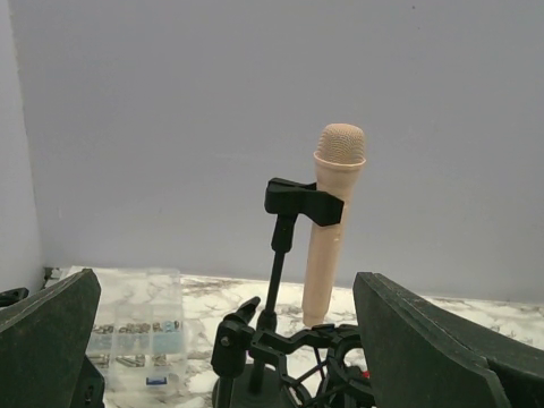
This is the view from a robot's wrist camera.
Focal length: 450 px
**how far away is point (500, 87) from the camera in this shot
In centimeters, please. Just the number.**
72.2

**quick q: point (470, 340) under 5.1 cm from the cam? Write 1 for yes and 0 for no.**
0

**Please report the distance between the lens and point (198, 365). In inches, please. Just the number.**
24.6

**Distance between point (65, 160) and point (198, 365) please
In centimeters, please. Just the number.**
39.9

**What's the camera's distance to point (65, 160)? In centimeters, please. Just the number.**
72.0

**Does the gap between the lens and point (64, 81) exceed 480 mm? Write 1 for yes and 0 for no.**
1

